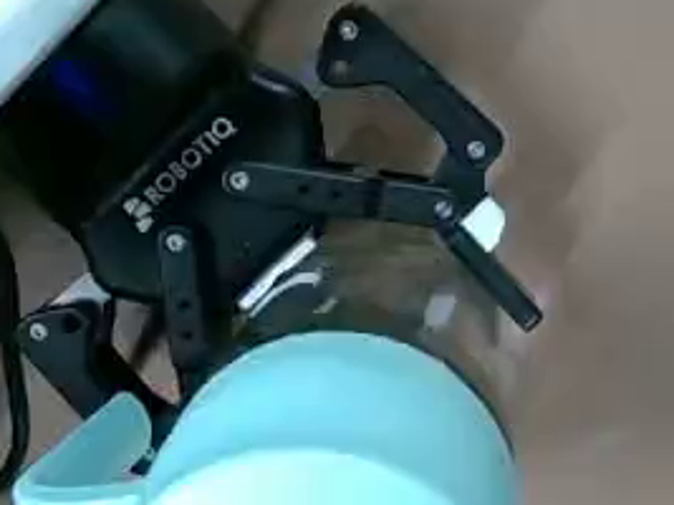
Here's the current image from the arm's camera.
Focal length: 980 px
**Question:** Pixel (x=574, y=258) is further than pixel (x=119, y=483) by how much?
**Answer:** 14 centimetres.

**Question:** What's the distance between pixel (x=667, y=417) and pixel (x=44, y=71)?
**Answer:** 22 centimetres.

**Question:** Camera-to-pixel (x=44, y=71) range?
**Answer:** 25 centimetres.

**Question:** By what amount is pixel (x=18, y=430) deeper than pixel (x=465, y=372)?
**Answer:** 16 centimetres.

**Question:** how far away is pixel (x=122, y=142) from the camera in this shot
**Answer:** 27 centimetres.

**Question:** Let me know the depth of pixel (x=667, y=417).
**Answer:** 32 centimetres.

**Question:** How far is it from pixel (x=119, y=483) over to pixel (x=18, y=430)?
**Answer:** 19 centimetres.

